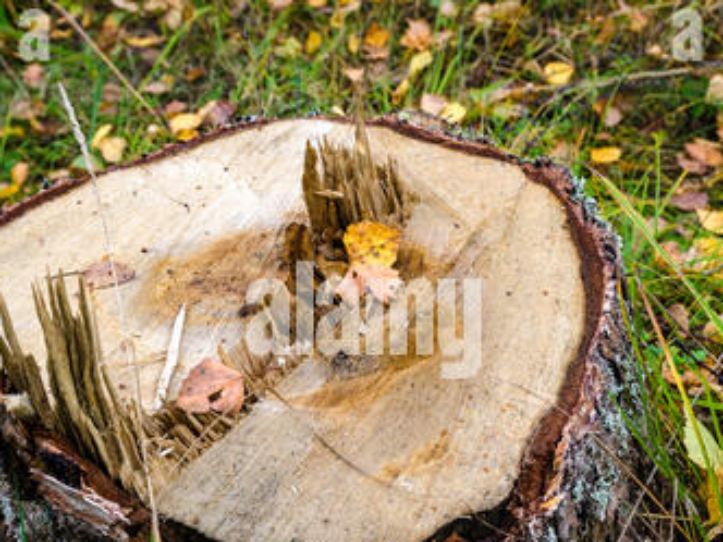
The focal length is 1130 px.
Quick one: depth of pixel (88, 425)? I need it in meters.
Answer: 0.611
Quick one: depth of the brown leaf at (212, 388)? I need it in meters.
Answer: 0.652
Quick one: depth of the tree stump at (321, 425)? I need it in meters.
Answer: 0.638
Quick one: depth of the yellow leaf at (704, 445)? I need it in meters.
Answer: 0.683
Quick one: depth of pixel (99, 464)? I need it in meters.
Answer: 0.633
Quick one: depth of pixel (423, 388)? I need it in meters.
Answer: 0.643
